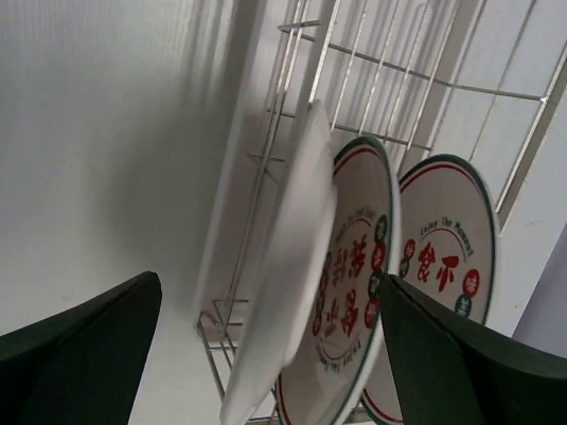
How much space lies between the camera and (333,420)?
19.5cm

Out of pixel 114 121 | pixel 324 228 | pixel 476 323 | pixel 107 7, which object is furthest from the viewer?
pixel 114 121

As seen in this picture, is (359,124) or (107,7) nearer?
(107,7)

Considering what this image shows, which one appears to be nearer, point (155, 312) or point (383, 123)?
point (155, 312)

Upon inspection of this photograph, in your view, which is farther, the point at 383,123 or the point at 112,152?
the point at 383,123

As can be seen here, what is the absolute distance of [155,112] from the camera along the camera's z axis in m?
0.318

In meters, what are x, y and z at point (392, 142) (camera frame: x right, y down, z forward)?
(0.103, -0.066, 0.395)

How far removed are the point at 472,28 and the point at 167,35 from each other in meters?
0.277

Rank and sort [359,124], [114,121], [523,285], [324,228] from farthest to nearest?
1. [523,285]
2. [359,124]
3. [114,121]
4. [324,228]

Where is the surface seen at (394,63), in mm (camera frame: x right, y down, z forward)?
(97, -130, 368)

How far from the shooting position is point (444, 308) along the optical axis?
0.103m

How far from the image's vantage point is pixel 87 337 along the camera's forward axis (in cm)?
9.2

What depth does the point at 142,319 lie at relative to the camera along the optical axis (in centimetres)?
12.8

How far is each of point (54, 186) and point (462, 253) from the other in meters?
0.295

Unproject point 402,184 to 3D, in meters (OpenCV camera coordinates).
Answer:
(0.101, -0.023, 0.353)

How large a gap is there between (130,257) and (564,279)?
0.566 metres

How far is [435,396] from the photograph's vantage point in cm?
9.0

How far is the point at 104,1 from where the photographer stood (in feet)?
0.926

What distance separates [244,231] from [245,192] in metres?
0.036

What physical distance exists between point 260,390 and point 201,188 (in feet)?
0.644

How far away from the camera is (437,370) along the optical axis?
0.090 m

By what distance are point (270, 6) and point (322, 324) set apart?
236 millimetres

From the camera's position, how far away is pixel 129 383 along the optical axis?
0.385 feet
